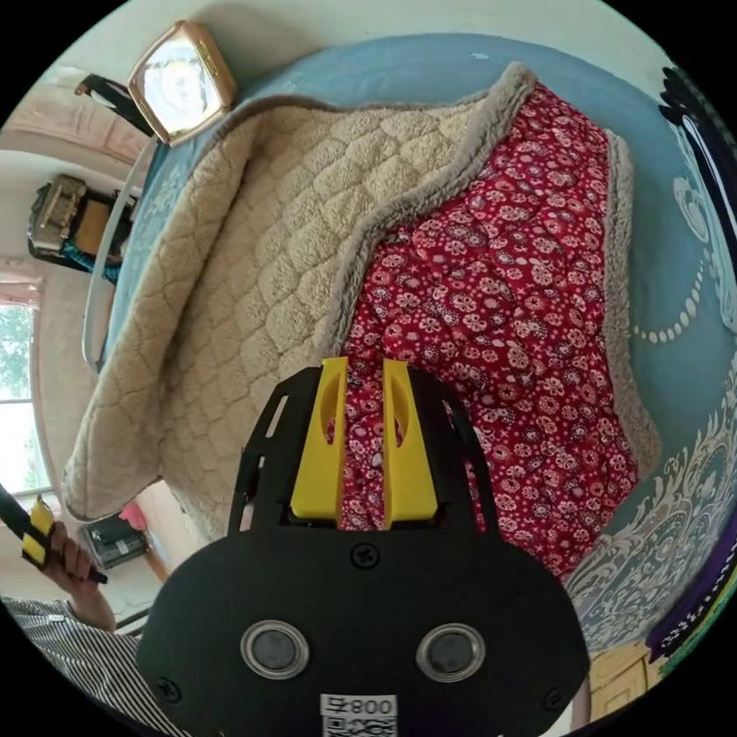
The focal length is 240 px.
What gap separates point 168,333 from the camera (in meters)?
0.273

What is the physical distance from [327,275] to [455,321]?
113mm

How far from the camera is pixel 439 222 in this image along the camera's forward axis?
16.3cm

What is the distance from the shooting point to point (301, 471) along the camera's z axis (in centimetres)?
6.8

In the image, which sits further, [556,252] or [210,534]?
[210,534]

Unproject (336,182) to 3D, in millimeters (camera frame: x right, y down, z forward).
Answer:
(-31, -184, 200)

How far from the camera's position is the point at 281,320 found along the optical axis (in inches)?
8.50

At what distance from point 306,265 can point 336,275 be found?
0.039m

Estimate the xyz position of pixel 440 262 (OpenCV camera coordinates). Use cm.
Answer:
(5.3, -7.7, 16.5)

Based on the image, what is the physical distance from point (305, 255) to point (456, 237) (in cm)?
13.3

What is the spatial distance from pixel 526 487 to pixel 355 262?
212 mm

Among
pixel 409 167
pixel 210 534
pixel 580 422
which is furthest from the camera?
pixel 210 534

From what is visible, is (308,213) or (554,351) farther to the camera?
(308,213)

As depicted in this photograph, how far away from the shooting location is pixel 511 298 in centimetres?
14.7

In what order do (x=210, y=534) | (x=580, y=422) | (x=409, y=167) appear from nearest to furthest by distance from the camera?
(x=580, y=422)
(x=409, y=167)
(x=210, y=534)

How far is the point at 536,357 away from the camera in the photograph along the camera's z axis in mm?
141

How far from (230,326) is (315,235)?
137mm

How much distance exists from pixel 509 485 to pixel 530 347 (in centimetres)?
9.8

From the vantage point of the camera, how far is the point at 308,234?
205 mm

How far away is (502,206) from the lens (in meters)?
0.143

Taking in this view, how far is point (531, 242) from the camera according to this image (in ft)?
0.449

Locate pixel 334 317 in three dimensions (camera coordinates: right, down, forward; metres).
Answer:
(-0.028, -0.041, 0.192)
